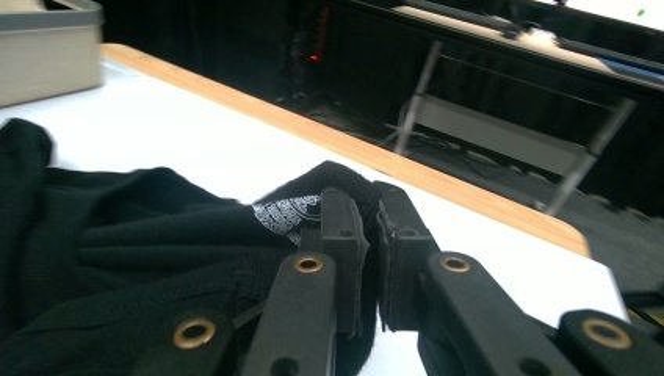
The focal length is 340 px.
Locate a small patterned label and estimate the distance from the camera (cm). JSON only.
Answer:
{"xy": [285, 213], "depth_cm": 13.4}

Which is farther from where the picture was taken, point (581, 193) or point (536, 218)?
point (581, 193)

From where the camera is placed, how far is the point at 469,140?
1658 millimetres

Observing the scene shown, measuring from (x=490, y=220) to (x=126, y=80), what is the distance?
19.26 inches

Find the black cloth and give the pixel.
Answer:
(141, 259)

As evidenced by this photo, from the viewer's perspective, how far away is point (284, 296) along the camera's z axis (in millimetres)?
61

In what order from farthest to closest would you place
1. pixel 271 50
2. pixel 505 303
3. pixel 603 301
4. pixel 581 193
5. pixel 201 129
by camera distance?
1. pixel 581 193
2. pixel 271 50
3. pixel 201 129
4. pixel 603 301
5. pixel 505 303

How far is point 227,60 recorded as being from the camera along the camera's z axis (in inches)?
62.28

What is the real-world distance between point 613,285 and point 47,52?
0.605 meters

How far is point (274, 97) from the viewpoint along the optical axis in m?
1.641

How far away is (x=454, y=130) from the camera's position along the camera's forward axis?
1.666 m

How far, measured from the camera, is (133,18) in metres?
1.238

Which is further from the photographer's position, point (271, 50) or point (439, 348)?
point (271, 50)

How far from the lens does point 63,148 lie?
12.28 inches

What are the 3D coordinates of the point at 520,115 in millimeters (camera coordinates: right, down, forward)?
(984, -378, 1760)

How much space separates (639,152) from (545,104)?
54.8 cm

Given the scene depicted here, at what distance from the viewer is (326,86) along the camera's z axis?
6.723 ft

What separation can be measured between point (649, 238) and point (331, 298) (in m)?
2.302

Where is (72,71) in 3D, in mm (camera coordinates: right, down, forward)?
(-294, -133, 384)
